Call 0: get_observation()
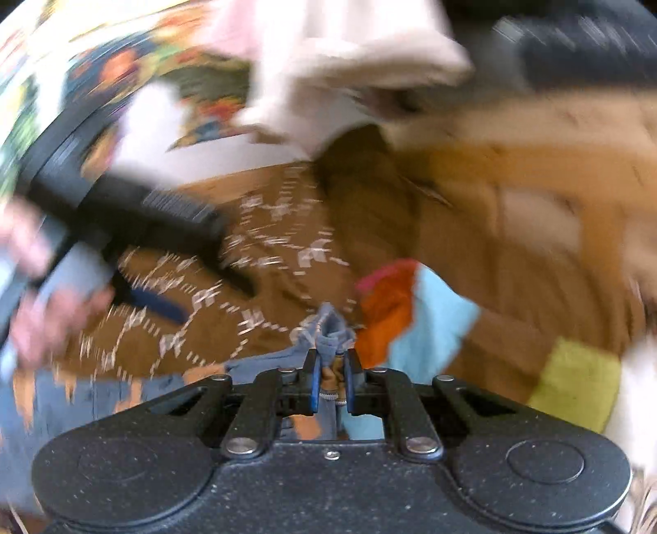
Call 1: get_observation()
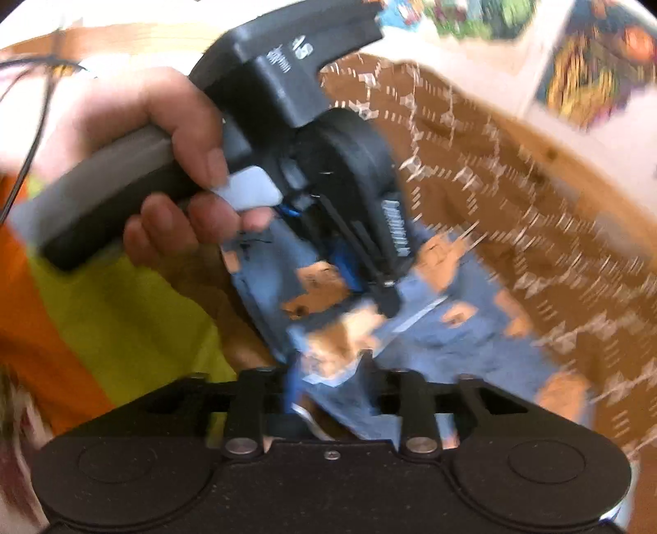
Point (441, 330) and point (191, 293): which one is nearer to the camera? For point (441, 330) versus point (191, 293), closer to the camera is point (191, 293).
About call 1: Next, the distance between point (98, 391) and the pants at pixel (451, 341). The actual distance between point (98, 391) and the pants at pixel (451, 341) is close to 24.4 cm.
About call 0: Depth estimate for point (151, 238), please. The depth of point (151, 238) is 16.1 cm.
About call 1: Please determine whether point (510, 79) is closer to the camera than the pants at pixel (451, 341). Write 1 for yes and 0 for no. 0
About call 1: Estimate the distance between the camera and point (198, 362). The picture puts point (198, 362) at a depth of 14.5 cm.
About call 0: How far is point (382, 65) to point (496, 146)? The real-world distance between point (382, 65) and point (496, 146) is approximately 19.3 cm.
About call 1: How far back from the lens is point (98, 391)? The depth at point (98, 391) is 12.5 cm.
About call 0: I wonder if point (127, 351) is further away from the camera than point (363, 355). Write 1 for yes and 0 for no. 1
